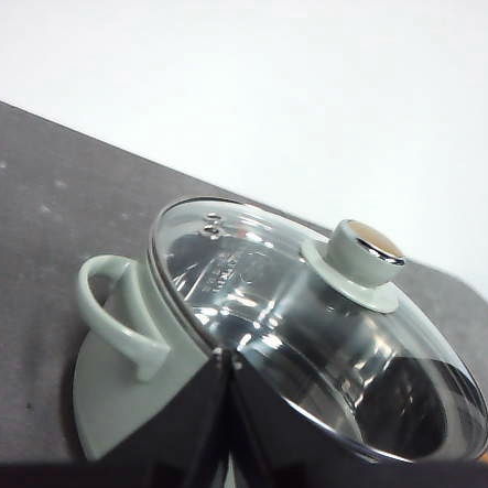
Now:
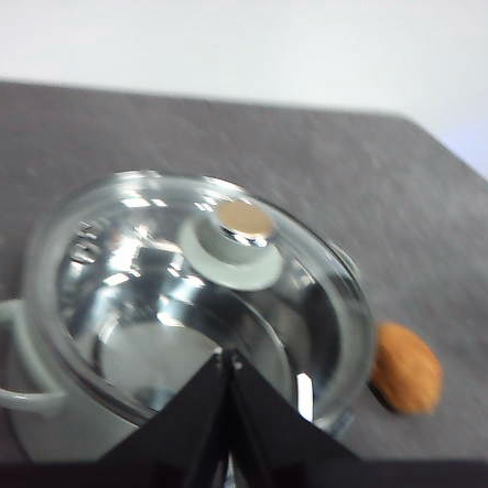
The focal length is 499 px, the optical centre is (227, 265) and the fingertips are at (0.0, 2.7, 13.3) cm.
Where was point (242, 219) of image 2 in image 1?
[374, 237]
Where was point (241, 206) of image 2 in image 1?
[371, 230]
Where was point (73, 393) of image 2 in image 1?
[181, 346]
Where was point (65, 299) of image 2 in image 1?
[177, 271]
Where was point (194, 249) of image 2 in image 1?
[315, 260]
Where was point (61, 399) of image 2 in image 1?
[164, 352]
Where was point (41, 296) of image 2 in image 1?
[160, 252]
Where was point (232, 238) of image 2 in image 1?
[365, 248]
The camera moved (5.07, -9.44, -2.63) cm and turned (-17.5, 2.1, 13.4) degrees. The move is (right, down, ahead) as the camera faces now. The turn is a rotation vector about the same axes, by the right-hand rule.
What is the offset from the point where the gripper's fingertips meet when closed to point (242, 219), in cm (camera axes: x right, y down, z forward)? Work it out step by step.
Same point in image 1: (374, 237)
Lens distortion: small
Corrected for the turn = (374, 237) rotated by (17.5, -2.1, -13.4) degrees = (335, 44)
Parallax in y = 44 - 219 = -175 px
Pixels from centre = 44 - 265 = -221 px
Depth = (focal length * move down - pixels from centre * move ahead) / parallax = (499 * (-9.44) - (-221) * (-2.63)) / (-175) = (-4710.56 - 581.23) / (-175) = -5291.79 / (-175) = 30.2 cm
Right of the camera = (x - centre x) * depth / focal length = (242 - 227) * 30.2 / 499 = 0.9 cm
Down from the camera = (y - centre y) * depth / focal length = (219 - 265) * 30.2 / 499 = -2.8 cm
From the fingertips = (right, down, depth) - fingertips = (0.9, -2.8, 30.2) - (0.0, 2.7, 13.3) = (0.9, -5.5, 16.9) cm
Is that point where the fingertips would close? no
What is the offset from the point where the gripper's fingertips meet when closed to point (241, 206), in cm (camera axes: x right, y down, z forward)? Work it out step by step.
Same point in image 1: (371, 230)
Lens distortion: small
Corrected for the turn = (371, 230) rotated by (17.5, -2.1, -13.4) degrees = (331, 37)
Parallax in y = 37 - 206 = -169 px
Pixels from centre = 37 - 265 = -228 px
Depth = (focal length * move down - pixels from centre * move ahead) / parallax = (499 * (-9.44) - (-228) * (-2.63)) / (-169) = (-4710.56 - 599.64) / (-169) = -5310.2 / (-169) = 31.4 cm
Right of the camera = (x - centre x) * depth / focal length = (241 - 227) * 31.4 / 499 = 0.9 cm
Down from the camera = (y - centre y) * depth / focal length = (206 - 265) * 31.4 / 499 = -3.7 cm
From the fingertips = (right, down, depth) - fingertips = (0.9, -3.7, 31.4) - (0.0, 2.7, 13.3) = (0.9, -6.4, 18.1) cm
Is that point where the fingertips would close? no
